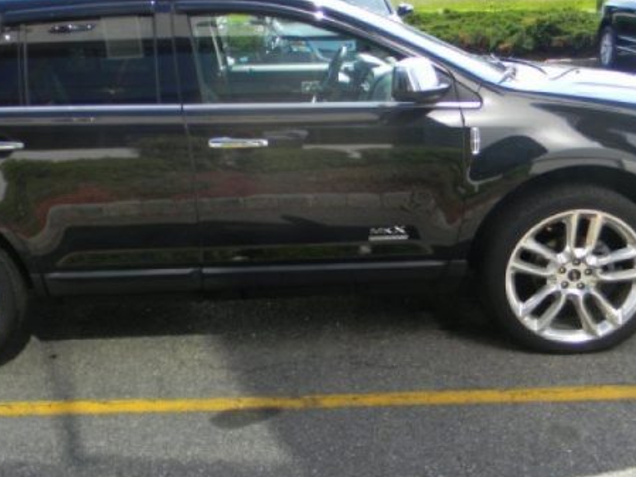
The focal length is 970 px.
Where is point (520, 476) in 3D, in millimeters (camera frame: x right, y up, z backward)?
(736, -870, -3640)

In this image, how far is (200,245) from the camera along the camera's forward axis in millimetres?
4454

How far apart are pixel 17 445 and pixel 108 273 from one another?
915mm

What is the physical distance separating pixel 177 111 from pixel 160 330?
1286 millimetres

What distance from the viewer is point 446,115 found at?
4456mm

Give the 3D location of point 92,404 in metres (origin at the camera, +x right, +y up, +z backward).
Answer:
(-1.00, -0.74, -4.28)

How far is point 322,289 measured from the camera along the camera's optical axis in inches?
180

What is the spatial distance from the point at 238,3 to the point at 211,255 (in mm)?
1176

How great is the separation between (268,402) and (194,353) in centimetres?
68

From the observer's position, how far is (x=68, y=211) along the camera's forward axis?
435 centimetres

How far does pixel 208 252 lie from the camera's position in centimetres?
447

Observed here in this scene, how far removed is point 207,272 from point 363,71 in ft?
3.89

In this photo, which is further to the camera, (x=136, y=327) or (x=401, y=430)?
(x=136, y=327)

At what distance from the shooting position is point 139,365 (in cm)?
466

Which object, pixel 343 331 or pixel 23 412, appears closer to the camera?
pixel 23 412

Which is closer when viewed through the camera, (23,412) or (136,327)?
(23,412)

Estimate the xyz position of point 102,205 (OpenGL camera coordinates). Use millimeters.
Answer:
(-979, 148, -4360)

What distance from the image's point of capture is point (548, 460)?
3751mm

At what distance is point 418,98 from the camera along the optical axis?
4.37 metres

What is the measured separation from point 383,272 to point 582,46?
1260cm

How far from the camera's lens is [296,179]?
441 centimetres
